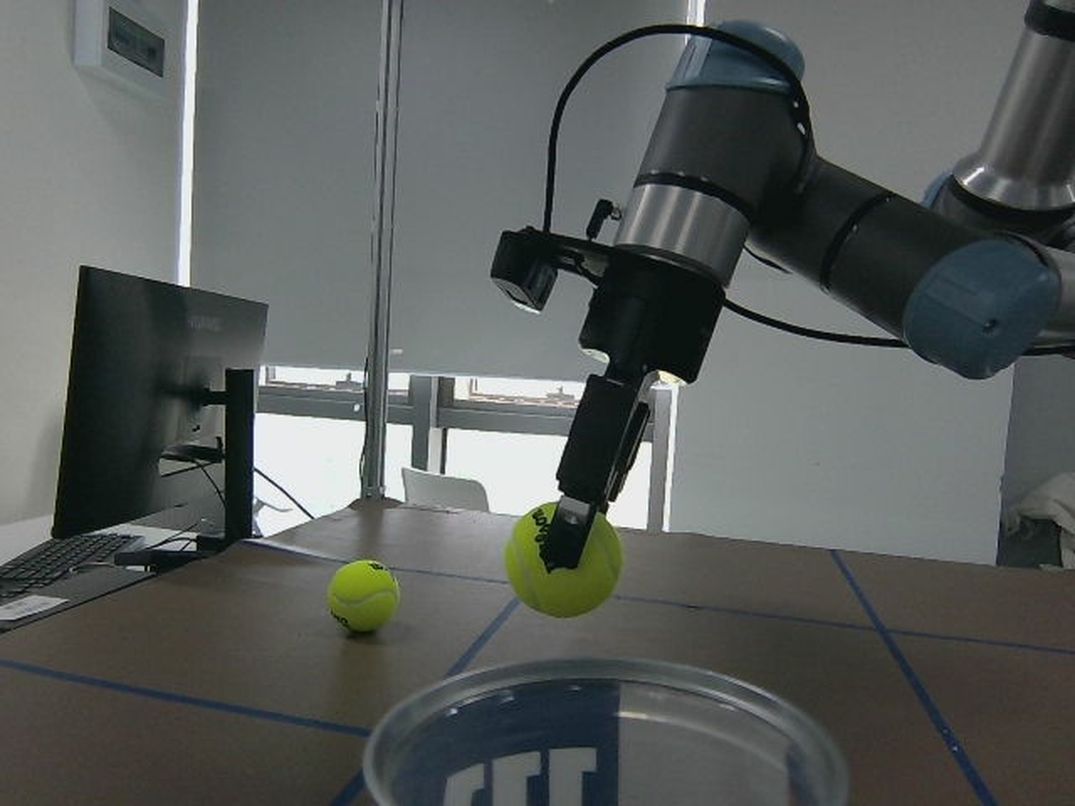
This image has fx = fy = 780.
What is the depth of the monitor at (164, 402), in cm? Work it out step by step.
Real span ~ 31.5 cm
Opposite edges: (153, 512), (176, 285)
Span in pixels = sqrt((176 - 153)**2 + (512 - 285)**2) = 228 px
Distance = focal length * real span / span in pixels = 780 * 31.5 / 228 = 107.8 cm
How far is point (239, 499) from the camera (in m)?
1.139
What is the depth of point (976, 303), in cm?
40.4
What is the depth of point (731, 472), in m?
2.542
